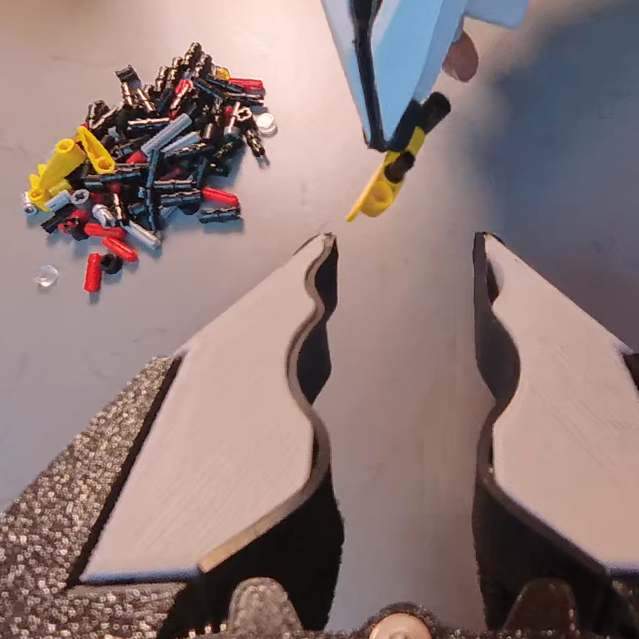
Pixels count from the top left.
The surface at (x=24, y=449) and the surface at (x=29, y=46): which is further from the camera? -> The surface at (x=29, y=46)
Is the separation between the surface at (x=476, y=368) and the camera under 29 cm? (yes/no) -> Yes
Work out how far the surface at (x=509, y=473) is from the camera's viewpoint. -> About 7.1 cm
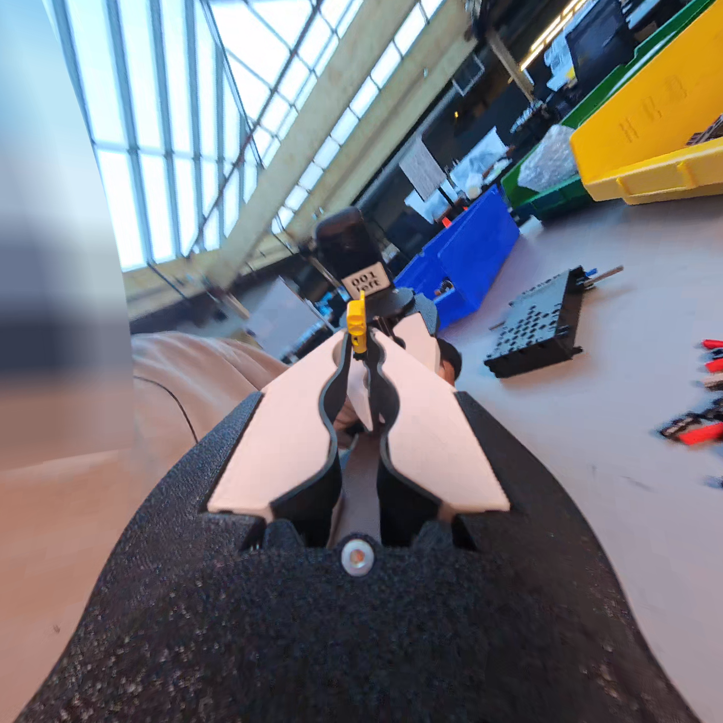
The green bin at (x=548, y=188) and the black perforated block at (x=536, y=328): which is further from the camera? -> The green bin
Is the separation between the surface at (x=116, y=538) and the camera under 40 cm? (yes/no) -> Yes
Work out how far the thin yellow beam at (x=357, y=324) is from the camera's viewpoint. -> About 13.3 cm
